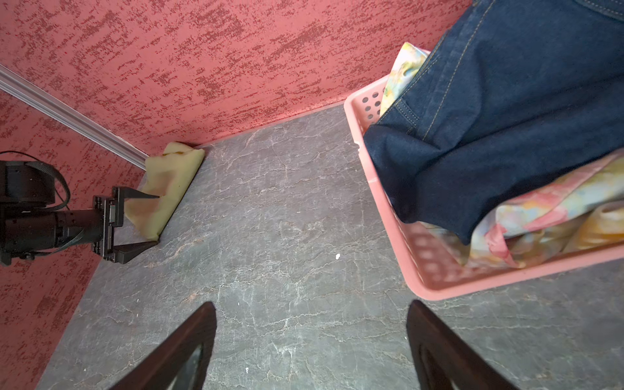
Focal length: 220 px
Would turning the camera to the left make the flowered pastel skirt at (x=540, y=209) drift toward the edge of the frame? yes
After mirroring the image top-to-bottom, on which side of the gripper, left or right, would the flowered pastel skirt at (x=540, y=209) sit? right
